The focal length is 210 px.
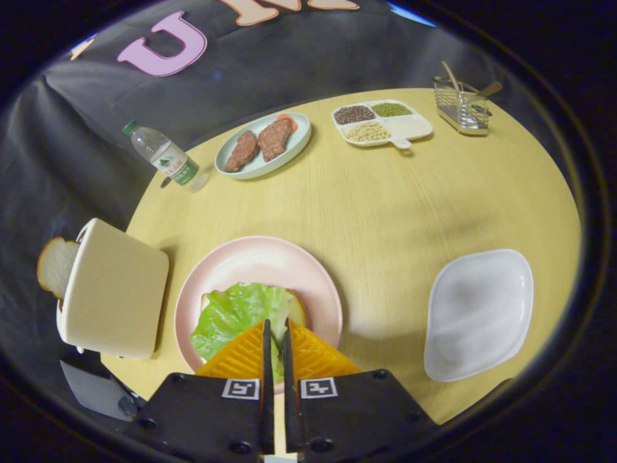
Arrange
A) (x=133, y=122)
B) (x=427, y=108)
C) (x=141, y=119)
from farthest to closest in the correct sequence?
(x=141, y=119), (x=427, y=108), (x=133, y=122)

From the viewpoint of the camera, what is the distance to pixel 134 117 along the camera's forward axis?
47.9 cm

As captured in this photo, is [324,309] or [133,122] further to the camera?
[133,122]

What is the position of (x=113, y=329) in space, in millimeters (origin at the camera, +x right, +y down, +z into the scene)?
(-252, 149, 155)

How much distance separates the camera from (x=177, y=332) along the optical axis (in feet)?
0.631

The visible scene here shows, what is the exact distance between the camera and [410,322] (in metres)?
0.164

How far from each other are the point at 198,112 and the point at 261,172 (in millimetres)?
528

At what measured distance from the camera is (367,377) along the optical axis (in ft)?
0.211

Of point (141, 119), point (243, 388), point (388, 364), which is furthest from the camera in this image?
point (141, 119)

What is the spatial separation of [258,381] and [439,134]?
42.2 centimetres

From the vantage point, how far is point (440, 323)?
148 mm

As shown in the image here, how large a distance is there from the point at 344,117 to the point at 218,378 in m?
0.448

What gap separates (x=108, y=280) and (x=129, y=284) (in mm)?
37

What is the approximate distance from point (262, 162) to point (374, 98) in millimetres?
350

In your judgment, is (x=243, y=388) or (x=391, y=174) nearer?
(x=243, y=388)

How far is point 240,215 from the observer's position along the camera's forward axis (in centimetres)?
31.8

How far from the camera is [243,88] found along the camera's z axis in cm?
49.8

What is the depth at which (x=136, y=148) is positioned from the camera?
27.3 cm

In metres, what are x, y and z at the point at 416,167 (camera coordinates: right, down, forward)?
(0.155, -0.103, 0.256)

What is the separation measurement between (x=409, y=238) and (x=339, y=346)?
5.66 inches

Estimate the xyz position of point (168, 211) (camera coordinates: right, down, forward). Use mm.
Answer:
(-328, -58, 419)

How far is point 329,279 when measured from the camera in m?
0.183

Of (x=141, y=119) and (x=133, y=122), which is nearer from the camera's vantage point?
(x=133, y=122)
